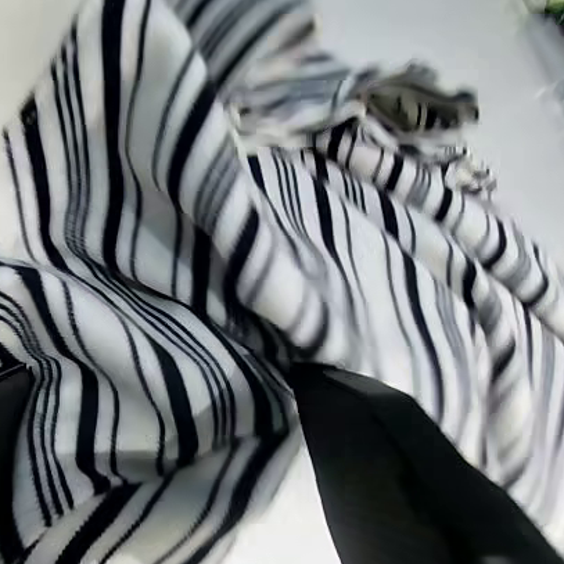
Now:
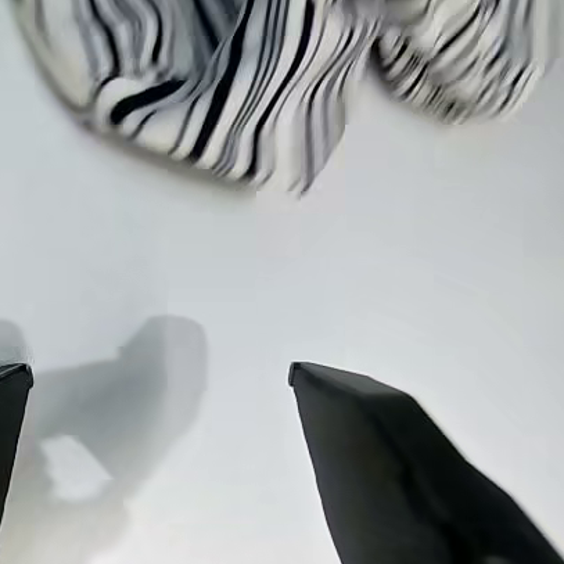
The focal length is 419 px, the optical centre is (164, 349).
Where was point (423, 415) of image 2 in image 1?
on the gripper
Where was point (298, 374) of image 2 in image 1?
on the gripper
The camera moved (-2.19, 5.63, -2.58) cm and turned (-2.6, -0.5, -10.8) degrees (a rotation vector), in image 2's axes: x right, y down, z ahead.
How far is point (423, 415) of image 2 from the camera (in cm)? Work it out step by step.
Match in image 1: it moves with the camera, so can't triangulate
Depth ≈ 6.6 cm
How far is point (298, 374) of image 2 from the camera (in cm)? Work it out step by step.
Match in image 1: it moves with the camera, so can't triangulate
Depth ≈ 9.8 cm
